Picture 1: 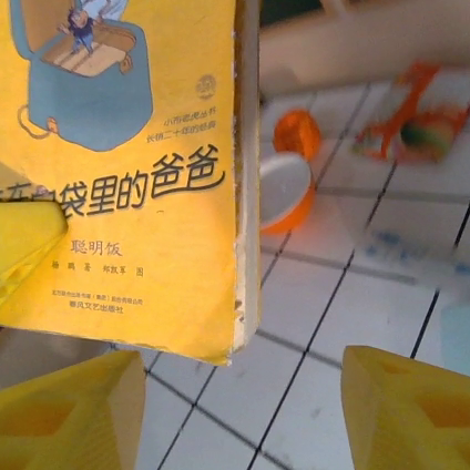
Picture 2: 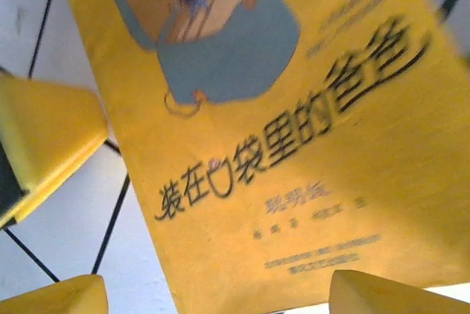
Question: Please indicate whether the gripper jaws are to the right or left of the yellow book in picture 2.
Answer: Left

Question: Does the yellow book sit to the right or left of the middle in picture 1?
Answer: Left

